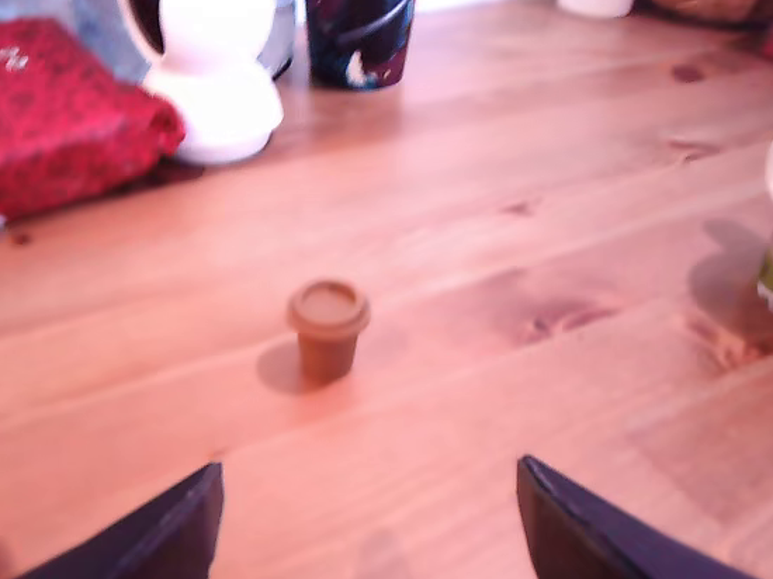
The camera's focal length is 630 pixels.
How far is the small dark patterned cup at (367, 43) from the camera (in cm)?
43.3
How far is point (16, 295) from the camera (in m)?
0.28
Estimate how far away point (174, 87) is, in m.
0.34
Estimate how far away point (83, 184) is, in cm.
31.8
